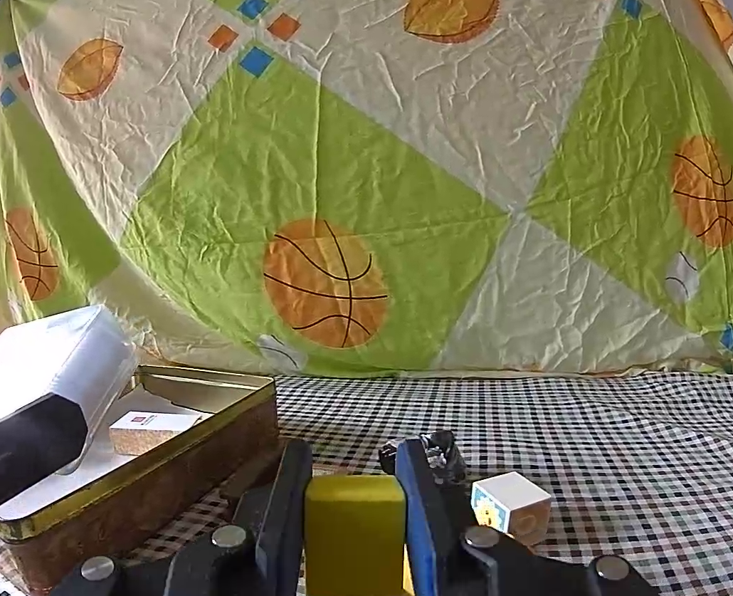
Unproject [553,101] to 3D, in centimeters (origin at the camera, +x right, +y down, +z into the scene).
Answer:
(24.1, -25.8, 49.0)

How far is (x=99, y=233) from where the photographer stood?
22.86 inches

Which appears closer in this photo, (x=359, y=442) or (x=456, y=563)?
(x=456, y=563)

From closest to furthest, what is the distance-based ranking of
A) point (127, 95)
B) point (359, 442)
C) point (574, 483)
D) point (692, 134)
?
point (574, 483), point (359, 442), point (692, 134), point (127, 95)

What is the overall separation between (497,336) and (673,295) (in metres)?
0.262

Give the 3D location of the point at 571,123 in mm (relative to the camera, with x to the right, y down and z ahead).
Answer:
(263, -229, 489)

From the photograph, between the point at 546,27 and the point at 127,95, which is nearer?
the point at 546,27

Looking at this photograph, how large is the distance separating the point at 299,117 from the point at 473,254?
0.276 metres

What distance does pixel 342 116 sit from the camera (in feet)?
1.694

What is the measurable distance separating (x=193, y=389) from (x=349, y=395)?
0.583 feet

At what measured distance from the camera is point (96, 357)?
0.361 ft

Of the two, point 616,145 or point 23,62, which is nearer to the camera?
point 616,145

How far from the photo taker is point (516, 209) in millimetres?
505

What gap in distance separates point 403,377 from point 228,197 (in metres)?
0.323

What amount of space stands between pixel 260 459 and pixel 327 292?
0.248m

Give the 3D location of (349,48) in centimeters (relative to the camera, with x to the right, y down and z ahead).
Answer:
(-2.0, -33.0, 50.9)

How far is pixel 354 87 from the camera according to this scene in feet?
1.682

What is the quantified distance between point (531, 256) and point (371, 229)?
0.197m

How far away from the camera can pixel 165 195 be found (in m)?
0.544

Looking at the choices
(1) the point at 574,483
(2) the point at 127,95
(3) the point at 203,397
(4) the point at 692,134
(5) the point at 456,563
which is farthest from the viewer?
(2) the point at 127,95

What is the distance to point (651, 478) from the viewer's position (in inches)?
10.19

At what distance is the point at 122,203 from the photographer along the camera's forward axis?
0.551m

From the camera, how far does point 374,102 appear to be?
51.2 cm
